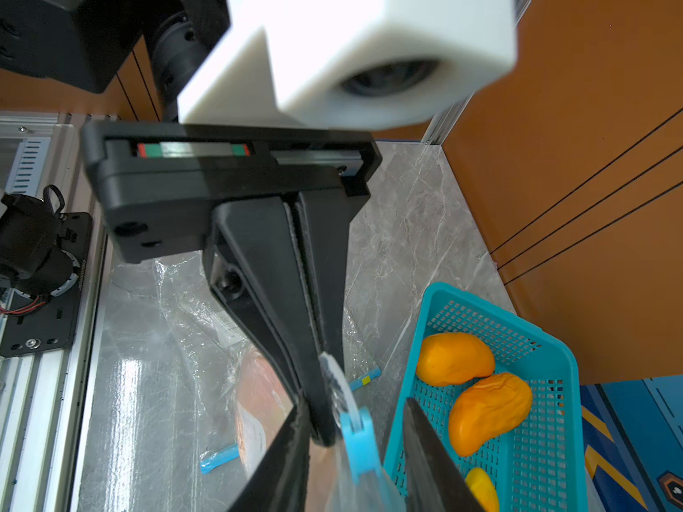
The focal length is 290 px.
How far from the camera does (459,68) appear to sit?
1.69 inches

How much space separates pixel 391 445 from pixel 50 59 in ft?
1.289

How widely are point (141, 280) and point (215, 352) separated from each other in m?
0.157

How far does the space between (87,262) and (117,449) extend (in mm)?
252

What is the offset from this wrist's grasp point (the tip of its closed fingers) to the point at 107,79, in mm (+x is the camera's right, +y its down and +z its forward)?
(-116, -127, 45)

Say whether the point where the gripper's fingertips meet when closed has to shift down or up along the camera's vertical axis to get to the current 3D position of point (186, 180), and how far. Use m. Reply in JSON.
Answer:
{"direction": "up", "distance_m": 0.069}

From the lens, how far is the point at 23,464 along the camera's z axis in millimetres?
351

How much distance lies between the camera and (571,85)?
44.4 centimetres

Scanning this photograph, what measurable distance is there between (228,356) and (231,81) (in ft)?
1.411

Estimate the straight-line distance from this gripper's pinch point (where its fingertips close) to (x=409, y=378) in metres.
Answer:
0.299

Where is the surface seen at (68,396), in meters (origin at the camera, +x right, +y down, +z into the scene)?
(-0.341, 0.164, 0.383)

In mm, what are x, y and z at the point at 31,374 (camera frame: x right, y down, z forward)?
(-388, 139, 387)

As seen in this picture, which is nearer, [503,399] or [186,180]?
[186,180]

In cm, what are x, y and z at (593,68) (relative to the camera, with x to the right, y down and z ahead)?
(38.8, -26.9, 41.4)

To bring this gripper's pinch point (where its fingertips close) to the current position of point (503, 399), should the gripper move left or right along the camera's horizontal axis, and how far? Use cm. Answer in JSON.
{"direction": "right", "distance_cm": 23.8}

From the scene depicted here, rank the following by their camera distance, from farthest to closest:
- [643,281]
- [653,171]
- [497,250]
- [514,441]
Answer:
[497,250] → [514,441] → [643,281] → [653,171]

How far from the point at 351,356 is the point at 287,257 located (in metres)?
0.408

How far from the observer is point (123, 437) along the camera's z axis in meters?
0.376

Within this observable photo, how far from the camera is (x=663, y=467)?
38.8cm

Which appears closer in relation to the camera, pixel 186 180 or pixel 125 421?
pixel 186 180

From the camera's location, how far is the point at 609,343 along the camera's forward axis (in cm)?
43.4

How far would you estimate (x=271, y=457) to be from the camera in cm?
7.2

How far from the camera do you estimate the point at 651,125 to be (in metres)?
0.357

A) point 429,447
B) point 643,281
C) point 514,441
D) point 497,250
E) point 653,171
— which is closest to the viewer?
point 429,447

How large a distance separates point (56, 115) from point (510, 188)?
88.1 cm

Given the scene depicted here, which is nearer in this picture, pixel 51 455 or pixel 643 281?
pixel 51 455

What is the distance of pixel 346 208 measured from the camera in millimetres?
106
